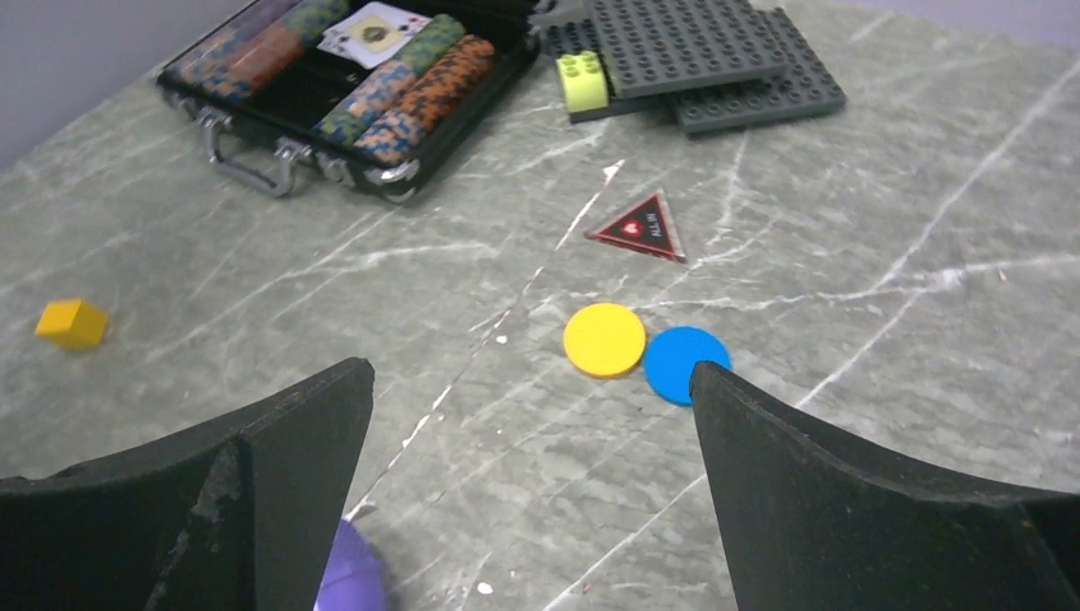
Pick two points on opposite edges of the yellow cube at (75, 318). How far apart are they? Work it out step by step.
True size ~ 3.6 cm
Opposite edges: (61, 346), (84, 301)
Size in pixels = sqrt((84 - 61)**2 + (346 - 301)**2) = 51 px
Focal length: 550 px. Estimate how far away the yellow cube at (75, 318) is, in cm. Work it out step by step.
Distance = focal length * true size / size in pixels = 550 * 3.6 / 51 = 38.8 cm
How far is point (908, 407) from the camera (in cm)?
30.3
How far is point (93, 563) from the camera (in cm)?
6.0
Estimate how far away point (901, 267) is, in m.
0.351
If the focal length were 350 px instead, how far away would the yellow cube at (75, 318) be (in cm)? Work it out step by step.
Distance = focal length * true size / size in pixels = 350 * 3.6 / 51 = 24.7 cm
